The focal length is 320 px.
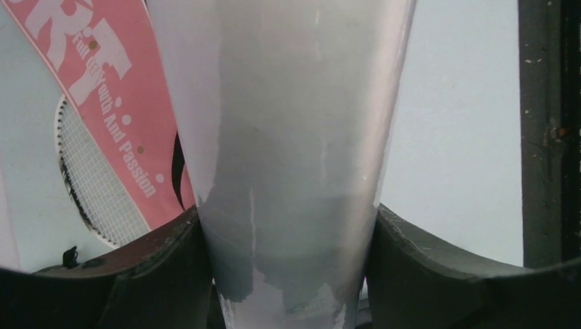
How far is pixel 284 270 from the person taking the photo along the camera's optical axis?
90mm

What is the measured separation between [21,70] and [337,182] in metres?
0.580

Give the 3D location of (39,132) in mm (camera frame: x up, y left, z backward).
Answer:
(47, 369, -470)

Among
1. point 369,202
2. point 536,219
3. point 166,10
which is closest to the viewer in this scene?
point 166,10

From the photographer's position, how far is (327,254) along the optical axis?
0.089 meters

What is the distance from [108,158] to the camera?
15.03 inches

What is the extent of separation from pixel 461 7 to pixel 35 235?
0.645 meters

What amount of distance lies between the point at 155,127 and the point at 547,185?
1.262 feet

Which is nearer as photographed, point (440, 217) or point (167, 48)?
point (167, 48)

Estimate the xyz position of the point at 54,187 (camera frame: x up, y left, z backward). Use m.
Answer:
(-0.034, 0.349, -0.474)

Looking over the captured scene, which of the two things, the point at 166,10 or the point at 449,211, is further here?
the point at 449,211

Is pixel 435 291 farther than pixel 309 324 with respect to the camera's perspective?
No

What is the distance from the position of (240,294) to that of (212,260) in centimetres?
1.6

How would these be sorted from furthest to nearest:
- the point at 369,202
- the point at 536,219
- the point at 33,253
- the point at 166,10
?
1. the point at 33,253
2. the point at 536,219
3. the point at 369,202
4. the point at 166,10

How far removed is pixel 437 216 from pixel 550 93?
13.7 centimetres

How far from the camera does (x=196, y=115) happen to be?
0.234 feet

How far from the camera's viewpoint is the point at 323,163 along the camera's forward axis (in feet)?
0.232

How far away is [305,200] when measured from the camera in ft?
0.251

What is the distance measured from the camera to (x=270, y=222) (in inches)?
3.18

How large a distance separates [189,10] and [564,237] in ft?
1.120

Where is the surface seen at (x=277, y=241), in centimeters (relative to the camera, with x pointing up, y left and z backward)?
(-2.0, 0.3, -8.4)

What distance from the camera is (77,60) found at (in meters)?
0.401

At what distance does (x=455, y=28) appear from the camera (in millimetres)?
272
